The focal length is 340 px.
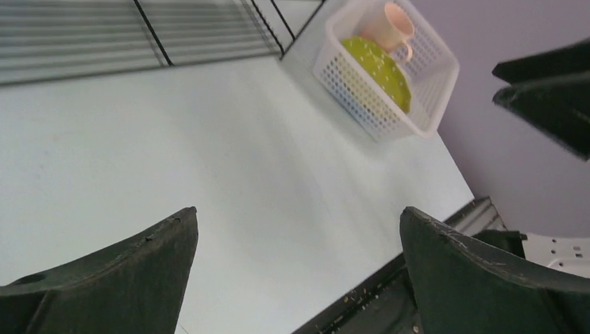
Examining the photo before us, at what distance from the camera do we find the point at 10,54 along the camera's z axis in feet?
1.219

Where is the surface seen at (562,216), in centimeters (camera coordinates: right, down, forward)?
(57.3, 10.7, 70.9)

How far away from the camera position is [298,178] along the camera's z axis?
52.0 cm

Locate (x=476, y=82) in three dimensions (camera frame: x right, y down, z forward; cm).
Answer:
(41.5, -19.5, 77.2)

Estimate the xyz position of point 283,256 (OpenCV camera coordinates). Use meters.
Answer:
(-0.016, 0.119, 0.451)

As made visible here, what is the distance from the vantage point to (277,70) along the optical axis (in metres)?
0.593

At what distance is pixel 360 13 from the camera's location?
69.3 cm

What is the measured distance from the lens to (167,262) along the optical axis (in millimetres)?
115

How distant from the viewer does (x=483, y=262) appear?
0.085m

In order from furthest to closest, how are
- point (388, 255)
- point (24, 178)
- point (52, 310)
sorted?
1. point (388, 255)
2. point (24, 178)
3. point (52, 310)

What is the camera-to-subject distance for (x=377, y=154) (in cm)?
65.1

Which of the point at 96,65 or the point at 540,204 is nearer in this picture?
the point at 96,65

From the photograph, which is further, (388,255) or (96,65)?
(388,255)

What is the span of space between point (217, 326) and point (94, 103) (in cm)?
29.0

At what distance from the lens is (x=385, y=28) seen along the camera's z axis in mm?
711

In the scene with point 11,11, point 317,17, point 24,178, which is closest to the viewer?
point 24,178

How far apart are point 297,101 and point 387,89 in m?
0.233

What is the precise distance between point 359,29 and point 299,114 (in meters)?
0.312

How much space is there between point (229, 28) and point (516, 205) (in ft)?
2.383

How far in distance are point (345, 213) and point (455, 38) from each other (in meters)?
0.528

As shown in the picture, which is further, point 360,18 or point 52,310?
point 360,18

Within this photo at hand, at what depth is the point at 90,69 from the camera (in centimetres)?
41.2

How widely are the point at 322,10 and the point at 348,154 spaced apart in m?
0.358
